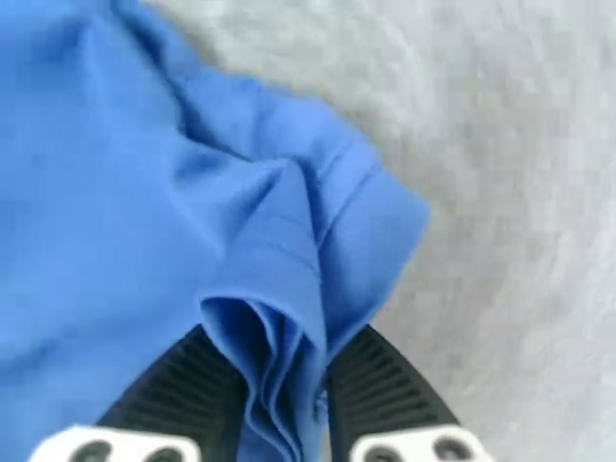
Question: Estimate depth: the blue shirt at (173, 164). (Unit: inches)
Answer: I'd estimate 4.9in.

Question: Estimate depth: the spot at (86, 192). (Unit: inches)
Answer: I'd estimate 4.9in.

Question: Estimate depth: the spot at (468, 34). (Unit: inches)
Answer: I'd estimate 5.8in.

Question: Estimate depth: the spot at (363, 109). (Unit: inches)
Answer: I'd estimate 5.7in.

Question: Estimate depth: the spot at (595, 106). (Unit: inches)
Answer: I'd estimate 6.7in.

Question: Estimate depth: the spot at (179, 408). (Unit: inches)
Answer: I'd estimate 3.4in.

